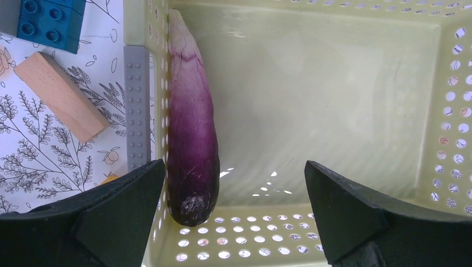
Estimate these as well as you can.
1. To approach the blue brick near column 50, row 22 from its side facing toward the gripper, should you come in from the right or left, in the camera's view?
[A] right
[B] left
A
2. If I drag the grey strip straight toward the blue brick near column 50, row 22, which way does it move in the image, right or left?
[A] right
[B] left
B
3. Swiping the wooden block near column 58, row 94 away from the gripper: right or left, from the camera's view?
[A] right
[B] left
B
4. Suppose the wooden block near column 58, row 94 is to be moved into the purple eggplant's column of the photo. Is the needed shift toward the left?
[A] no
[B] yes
A
